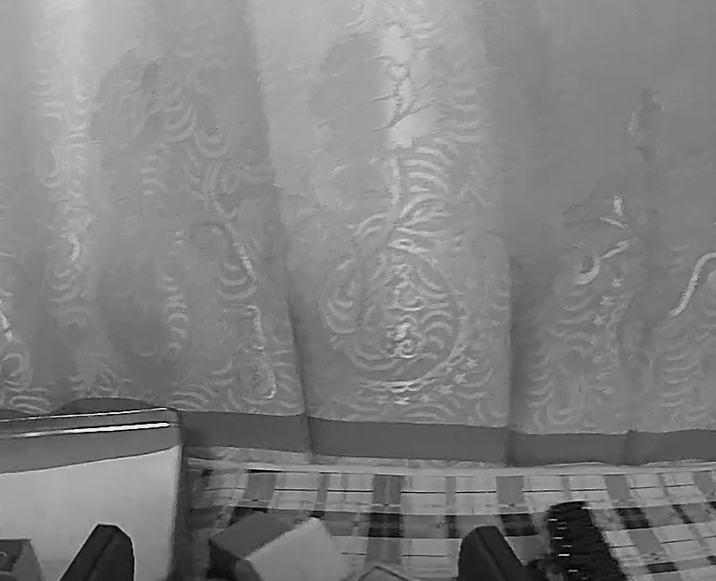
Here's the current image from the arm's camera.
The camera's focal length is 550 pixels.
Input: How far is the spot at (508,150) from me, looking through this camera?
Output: 34.2 cm
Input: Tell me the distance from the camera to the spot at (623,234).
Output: 34.8 cm
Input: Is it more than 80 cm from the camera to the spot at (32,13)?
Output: no
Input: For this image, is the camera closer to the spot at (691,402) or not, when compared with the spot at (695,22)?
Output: no
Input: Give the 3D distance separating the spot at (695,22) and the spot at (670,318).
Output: 22.0 cm
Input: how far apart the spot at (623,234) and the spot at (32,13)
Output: 47.0 cm
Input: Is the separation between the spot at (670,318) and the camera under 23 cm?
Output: no
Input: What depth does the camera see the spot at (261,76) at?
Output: 34.1 cm
